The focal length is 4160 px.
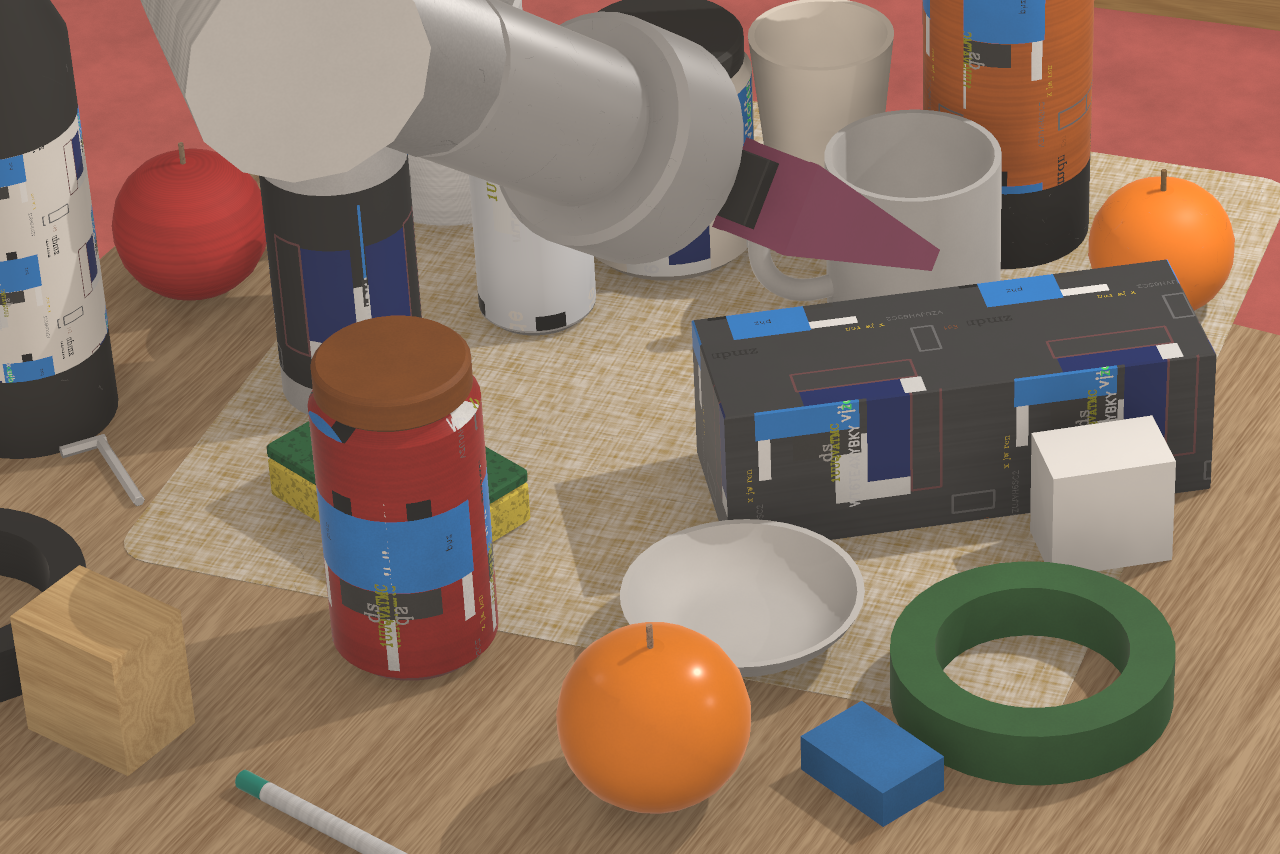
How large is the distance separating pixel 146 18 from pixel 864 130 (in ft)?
5.462

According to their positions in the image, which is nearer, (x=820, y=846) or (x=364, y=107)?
(x=364, y=107)

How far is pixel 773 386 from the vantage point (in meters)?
1.699

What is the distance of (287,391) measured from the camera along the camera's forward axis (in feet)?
5.985

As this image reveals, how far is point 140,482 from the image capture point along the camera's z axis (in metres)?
1.782

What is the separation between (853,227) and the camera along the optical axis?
127.4 cm

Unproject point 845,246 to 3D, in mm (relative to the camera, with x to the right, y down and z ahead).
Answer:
(63, -55, 1274)

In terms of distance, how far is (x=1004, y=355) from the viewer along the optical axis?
171.1cm

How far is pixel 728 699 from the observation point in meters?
1.560

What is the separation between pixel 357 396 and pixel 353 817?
162 mm

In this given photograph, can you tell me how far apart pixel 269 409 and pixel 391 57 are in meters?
0.743

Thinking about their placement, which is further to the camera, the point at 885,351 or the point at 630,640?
the point at 885,351

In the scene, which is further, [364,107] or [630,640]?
[630,640]

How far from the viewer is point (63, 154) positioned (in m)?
1.735

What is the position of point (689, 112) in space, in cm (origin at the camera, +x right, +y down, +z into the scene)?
(1.4, -9.2, 121.7)

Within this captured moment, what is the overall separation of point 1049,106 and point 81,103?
1599 mm

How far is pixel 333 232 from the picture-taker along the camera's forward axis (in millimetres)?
1757

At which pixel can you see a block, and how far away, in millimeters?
(103, 669), 1594 millimeters
